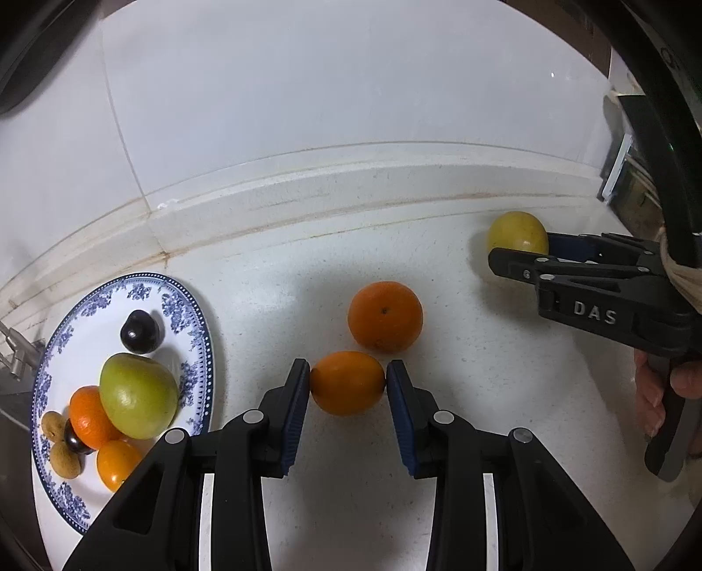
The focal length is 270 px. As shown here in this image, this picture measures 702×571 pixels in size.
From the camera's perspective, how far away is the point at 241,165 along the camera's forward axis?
7.65 inches

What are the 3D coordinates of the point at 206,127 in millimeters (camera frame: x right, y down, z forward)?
(-110, -133, 159)

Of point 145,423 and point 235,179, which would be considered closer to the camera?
point 145,423

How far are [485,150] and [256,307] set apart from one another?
28.5 cm

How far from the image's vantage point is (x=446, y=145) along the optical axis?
0.230 meters

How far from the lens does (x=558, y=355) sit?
0.148 metres

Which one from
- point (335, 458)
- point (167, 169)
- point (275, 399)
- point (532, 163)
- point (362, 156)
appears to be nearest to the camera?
point (275, 399)

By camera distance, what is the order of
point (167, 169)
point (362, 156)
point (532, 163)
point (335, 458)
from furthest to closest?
1. point (532, 163)
2. point (362, 156)
3. point (167, 169)
4. point (335, 458)

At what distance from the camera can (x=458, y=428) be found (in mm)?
68

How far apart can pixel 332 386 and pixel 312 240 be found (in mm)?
142

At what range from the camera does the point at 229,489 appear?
4.5 centimetres

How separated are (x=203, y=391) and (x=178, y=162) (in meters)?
0.180

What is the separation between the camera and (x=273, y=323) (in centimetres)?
16.9

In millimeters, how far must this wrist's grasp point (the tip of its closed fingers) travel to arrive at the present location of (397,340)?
30

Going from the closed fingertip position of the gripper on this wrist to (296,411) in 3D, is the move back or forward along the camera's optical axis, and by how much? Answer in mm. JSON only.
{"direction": "back", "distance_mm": 44}

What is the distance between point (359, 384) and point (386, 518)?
72 mm

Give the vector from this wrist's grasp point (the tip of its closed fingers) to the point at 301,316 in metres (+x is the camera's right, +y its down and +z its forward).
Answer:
(-0.030, -0.023, 0.043)

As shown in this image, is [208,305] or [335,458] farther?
[208,305]

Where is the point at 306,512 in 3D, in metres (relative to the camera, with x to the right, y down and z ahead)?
(-0.020, 0.104, 0.099)

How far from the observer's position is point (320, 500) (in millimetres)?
103

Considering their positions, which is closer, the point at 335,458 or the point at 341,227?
the point at 335,458

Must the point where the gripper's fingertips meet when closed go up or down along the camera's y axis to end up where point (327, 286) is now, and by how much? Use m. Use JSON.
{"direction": "up", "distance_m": 0.043}

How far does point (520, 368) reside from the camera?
145 millimetres

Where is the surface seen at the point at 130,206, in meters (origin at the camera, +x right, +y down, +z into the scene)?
(-0.200, -0.084, 0.177)

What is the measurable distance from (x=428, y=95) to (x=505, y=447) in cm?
26.0

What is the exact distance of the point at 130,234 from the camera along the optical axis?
7.30 inches

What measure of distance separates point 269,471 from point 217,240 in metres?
0.215
